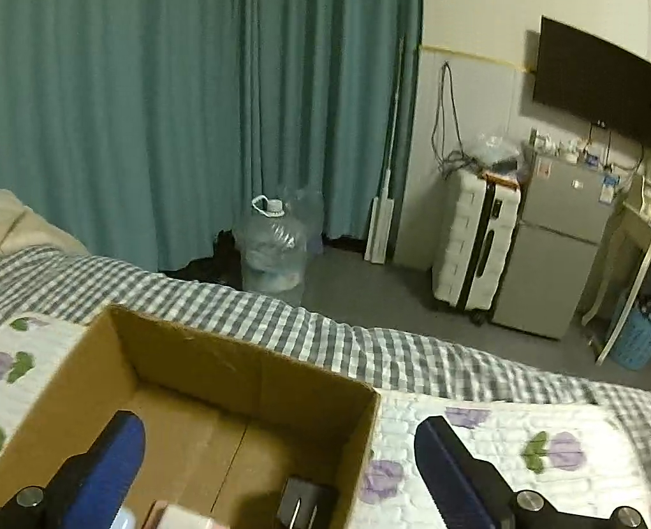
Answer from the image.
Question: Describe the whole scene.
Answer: This is a room seen from over a bed with a checkered cover and a floral quilted cloth, on which an open cardboard box sits holding a few small items. Behind the bed are long teal curtains, a large clear plastic bottle, a white suitcase and a small grey fridge, with a dark screen on the wall. Two dark gripper fingers reach in from the bottom of the view.

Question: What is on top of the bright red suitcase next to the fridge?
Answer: The suitcase is white, with a clear plastic bag and cables on top.

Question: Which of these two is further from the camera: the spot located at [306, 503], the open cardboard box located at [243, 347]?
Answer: the open cardboard box

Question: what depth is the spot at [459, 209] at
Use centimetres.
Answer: 151 cm

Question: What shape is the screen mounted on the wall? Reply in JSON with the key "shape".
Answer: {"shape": "rectangular"}

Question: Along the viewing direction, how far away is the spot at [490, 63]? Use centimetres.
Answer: 159 cm

